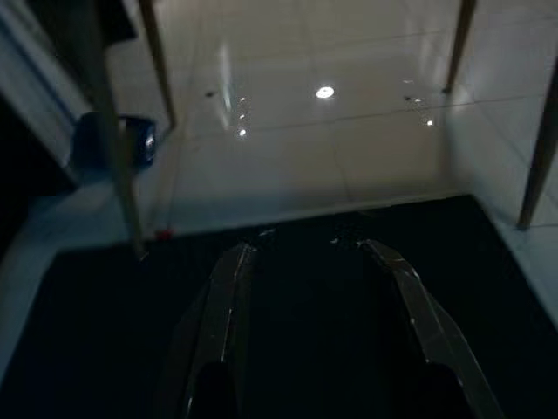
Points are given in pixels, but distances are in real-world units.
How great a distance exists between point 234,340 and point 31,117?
135.8 centimetres

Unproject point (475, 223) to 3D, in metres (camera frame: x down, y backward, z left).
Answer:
(0.054, -1.035, -0.548)

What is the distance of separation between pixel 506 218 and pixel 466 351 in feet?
3.820

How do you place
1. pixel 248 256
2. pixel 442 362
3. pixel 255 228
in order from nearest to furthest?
pixel 442 362 → pixel 248 256 → pixel 255 228

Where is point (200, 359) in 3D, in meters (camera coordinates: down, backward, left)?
(0.028, -0.066, 0.015)

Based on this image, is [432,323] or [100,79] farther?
[100,79]

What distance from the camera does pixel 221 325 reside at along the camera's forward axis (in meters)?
0.073

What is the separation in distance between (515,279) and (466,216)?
0.695 ft

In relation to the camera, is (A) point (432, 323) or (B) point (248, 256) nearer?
(A) point (432, 323)

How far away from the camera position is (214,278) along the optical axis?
0.293 feet

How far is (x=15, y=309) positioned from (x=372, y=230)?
41.60 inches

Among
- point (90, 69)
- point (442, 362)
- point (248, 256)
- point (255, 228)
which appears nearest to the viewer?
point (442, 362)

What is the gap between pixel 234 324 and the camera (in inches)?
2.96

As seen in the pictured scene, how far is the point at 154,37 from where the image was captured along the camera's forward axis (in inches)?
44.62

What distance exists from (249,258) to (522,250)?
1.110 m

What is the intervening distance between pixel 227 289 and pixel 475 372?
5.2cm

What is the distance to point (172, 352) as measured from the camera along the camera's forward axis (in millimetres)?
69

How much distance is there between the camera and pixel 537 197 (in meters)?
0.940

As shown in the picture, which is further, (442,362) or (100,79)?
(100,79)

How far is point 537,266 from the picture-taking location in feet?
3.125

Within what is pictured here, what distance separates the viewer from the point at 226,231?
1.115m

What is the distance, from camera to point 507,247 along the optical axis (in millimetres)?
983

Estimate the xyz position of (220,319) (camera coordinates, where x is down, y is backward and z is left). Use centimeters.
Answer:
(2.3, -7.4, 1.3)
